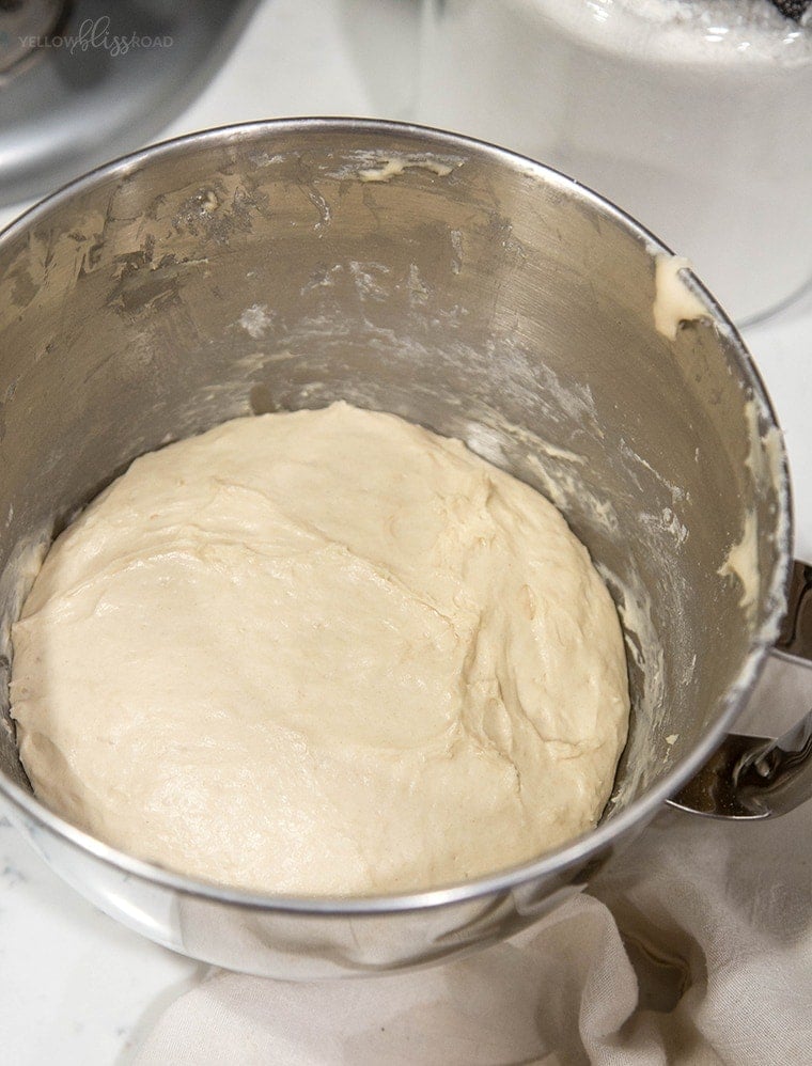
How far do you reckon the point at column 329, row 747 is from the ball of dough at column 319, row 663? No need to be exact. 1 inch
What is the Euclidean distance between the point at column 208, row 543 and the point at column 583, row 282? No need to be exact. 6 inches
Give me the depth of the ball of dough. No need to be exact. 20 inches
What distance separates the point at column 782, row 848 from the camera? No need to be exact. 19 inches
